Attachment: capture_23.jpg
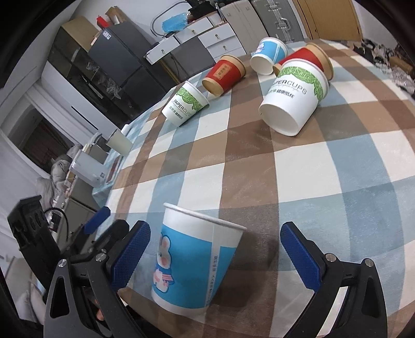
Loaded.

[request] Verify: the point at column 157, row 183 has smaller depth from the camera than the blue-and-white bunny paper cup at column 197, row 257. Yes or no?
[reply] No.
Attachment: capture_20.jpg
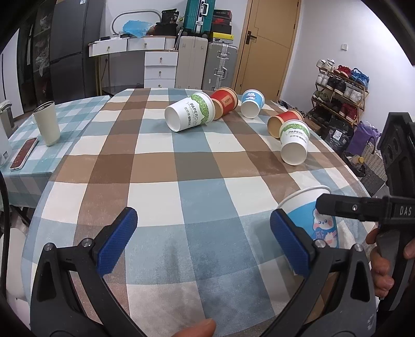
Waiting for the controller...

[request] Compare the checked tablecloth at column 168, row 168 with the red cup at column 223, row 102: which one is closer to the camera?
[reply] The checked tablecloth.
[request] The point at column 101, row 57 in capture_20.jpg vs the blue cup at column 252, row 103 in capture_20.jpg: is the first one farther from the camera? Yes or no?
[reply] Yes.
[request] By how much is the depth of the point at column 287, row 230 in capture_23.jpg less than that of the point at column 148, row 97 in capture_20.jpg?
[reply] 16.1 inches.
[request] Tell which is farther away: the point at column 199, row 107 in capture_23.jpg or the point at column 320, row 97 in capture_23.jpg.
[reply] The point at column 199, row 107 in capture_23.jpg.
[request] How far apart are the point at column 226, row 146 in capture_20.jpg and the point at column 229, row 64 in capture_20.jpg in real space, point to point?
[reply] 73.3 inches.
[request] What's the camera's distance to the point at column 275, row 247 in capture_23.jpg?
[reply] 5.2 inches.
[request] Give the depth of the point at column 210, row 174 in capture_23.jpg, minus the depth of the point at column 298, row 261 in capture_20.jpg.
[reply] 6.2 inches.
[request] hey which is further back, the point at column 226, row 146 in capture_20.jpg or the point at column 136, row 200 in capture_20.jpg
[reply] The point at column 226, row 146 in capture_20.jpg.
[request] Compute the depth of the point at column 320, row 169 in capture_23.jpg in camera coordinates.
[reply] 5.6 inches.
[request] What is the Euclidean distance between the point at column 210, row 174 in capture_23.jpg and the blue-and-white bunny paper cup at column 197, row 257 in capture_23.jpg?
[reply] 5.1 inches.
